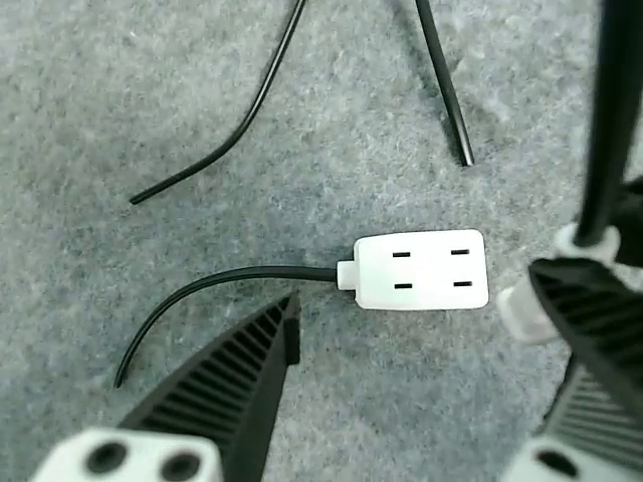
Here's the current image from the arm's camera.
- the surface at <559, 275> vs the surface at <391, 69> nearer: the surface at <559, 275>
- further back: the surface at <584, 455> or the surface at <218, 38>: the surface at <218, 38>
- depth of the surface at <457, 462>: 18.0 centimeters
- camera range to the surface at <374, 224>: 19.2 centimeters
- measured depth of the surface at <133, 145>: 21.7 centimeters
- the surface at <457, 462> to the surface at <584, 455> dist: 13.1 centimeters
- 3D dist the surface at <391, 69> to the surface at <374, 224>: 6.8 centimeters
